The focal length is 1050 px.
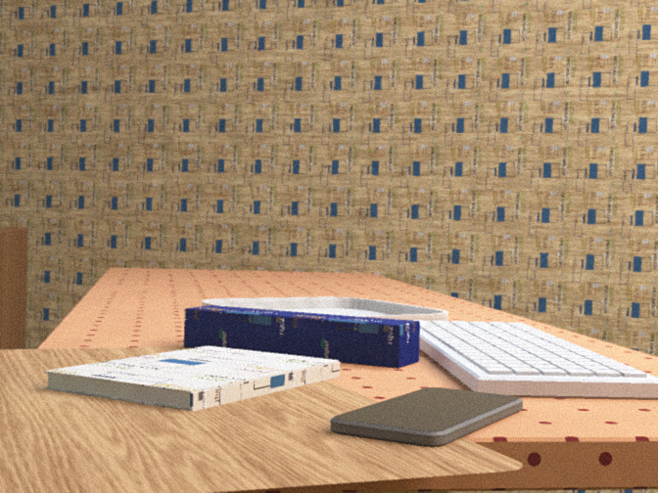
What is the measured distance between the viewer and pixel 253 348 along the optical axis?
0.885 metres

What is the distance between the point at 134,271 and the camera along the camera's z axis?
204.2cm

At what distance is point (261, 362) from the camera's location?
75.4 cm

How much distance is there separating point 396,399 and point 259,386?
0.098 m

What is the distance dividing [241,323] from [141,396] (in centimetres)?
25.0

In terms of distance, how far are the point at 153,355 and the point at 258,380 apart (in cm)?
12.3

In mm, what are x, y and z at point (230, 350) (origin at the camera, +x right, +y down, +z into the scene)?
(-77, 81, 813)

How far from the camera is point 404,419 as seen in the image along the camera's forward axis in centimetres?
57.7

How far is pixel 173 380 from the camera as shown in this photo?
26.08 inches

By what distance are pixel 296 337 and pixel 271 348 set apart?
0.025 m

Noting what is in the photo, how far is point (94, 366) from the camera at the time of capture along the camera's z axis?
0.710 m

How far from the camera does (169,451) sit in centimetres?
51.8

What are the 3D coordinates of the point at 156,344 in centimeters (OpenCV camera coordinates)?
(-15.4, 8.8, 93.1)

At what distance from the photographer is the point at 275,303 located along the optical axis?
50.30 inches

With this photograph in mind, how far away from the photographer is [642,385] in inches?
28.14

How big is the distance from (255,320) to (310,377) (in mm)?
155

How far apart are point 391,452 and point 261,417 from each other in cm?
10.8

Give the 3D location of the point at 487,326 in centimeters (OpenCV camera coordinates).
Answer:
(15.4, 7.8, 101.8)
